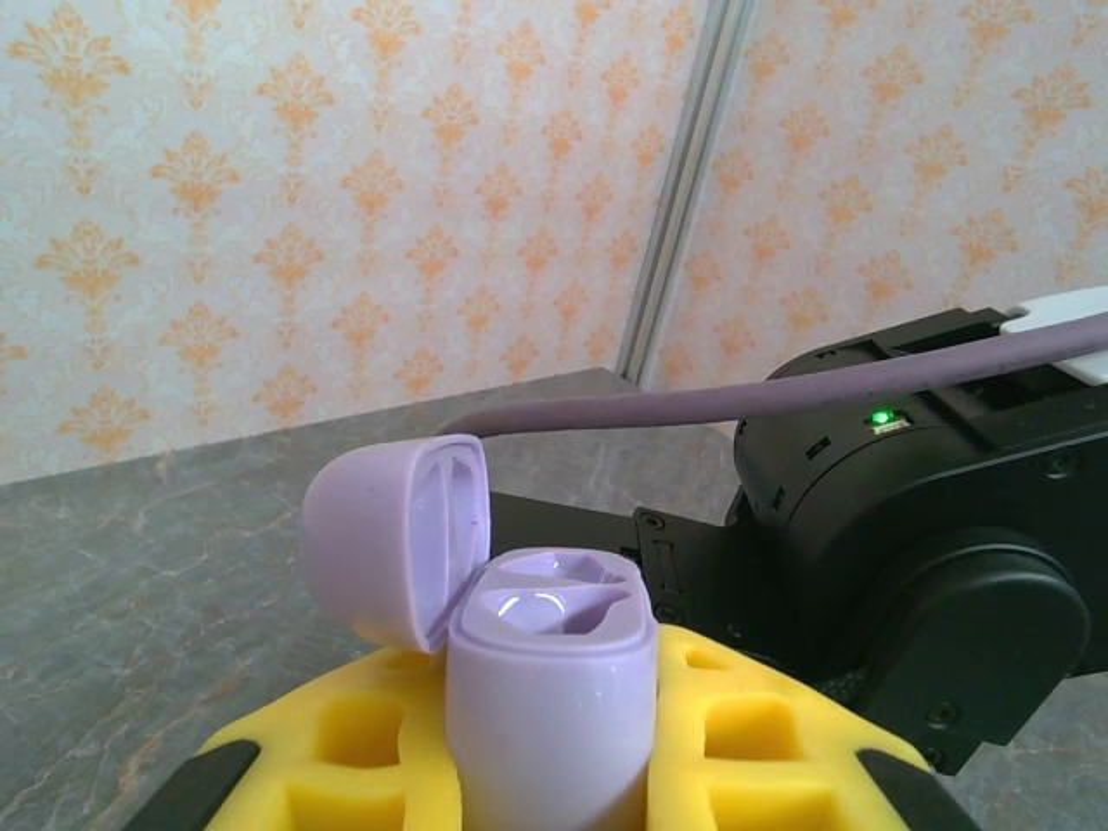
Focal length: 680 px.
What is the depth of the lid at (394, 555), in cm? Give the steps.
Actual size ≈ 2.0 cm
Endpoints: (394, 444), (394, 646)
Size in pixels = 646 − 444 = 202 px
Depth = focal length × actual size ÷ size in pixels = 680 × 2.0 ÷ 202 = 6.7 cm
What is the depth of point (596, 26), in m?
0.67
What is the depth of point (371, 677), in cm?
7.4
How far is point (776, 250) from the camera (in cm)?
78.6
